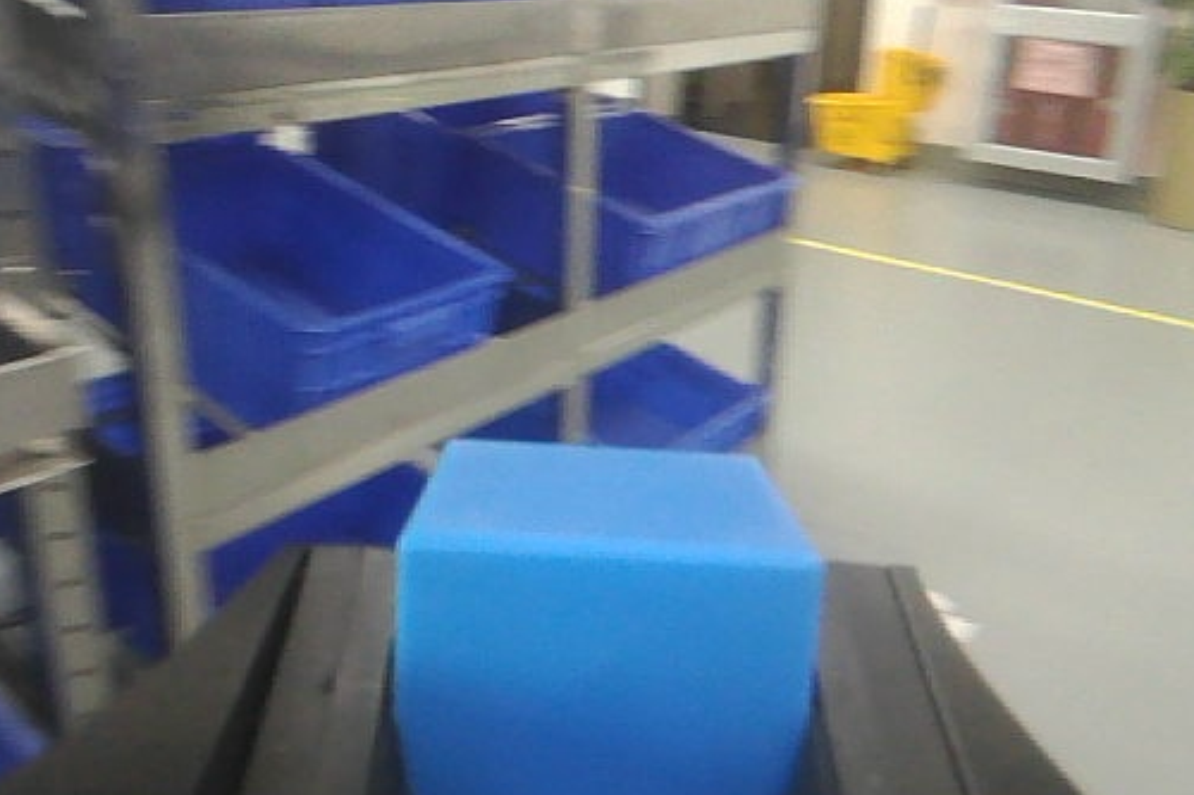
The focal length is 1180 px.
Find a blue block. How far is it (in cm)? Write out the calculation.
Position in the image: (610, 738)
Endpoints: (395, 682), (813, 699)
Size in pixels = √((813 - 395)² + (699 - 682)²) = 418 px
Physical size ≈ 3.3 cm
Depth = focal length · physical size / size in pixels = 1180 · 3.3 / 418 = 9.3 cm
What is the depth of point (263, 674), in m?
0.092
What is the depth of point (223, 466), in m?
1.183
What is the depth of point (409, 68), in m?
1.240
